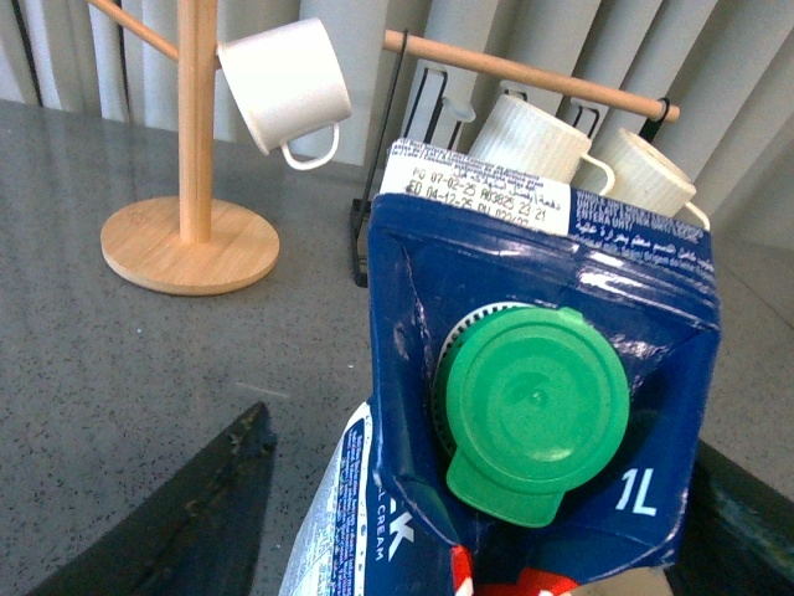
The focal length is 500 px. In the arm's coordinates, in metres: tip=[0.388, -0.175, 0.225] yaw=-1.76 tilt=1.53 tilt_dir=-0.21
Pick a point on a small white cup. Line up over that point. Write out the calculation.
Small white cup: pixel (284, 85)
Where the gripper would land: (440, 409)
Gap right in the image ≈ -0.080 m
Gap up in the image ≈ 0.258 m
Image right, in the arm's axes = (cos(yaw), sin(yaw)) = (cos(-1.76), sin(-1.76)) = (-0.188, -0.982)
Image up, in the arm's axes = (-sin(yaw), cos(yaw)) = (0.982, -0.188)
Move = gap right · image right + gap up · image up = -0.080 · (-0.188, -0.982) + 0.258 · (0.982, -0.188) = (0.268, 0.030) m
Target = tip + move = (0.388, -0.175) + (0.268, 0.030) = (0.656, -0.145) m
Length of the move = √(0.268² + 0.030²) = 0.270 m
Lined up before moving (within 0.02 m)? 0.270 ≥ 0.02, so no
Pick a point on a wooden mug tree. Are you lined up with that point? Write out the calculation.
Wooden mug tree: pixel (185, 188)
Where the gripper would land: (440, 409)
Gap right in the image ≈ -0.140 m
Gap up in the image ≈ 0.269 m
Image right, in the arm's axes = (cos(yaw), sin(yaw)) = (cos(-1.76), sin(-1.76)) = (-0.188, -0.982)
Image up, in the arm's axes = (-sin(yaw), cos(yaw)) = (0.982, -0.188)
Move = gap right · image right + gap up · image up = -0.140 · (-0.188, -0.982) + 0.269 · (0.982, -0.188) = (0.290, 0.087) m
Target = tip + move = (0.388, -0.175) + (0.290, 0.087) = (0.678, -0.088) m
Length of the move = √(0.290² + 0.087²) = 0.303 m
Lined up (within 0.02 m)? 0.303 ≥ 0.02, so no
